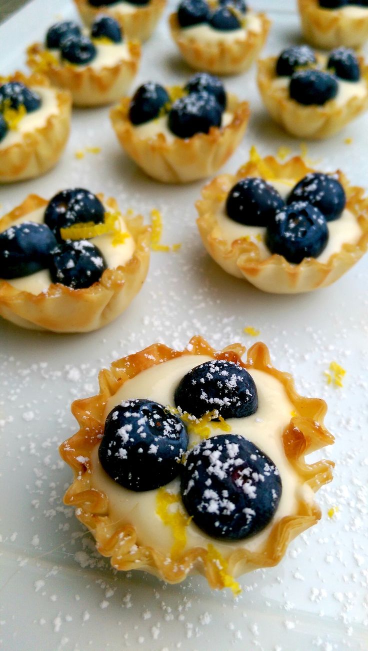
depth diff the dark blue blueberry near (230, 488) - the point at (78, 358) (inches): -2.0
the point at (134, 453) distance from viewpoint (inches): 5.7
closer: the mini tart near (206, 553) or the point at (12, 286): mini tart near (206, 553)
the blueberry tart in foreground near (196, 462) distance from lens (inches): 5.7
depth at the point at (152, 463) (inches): 5.7
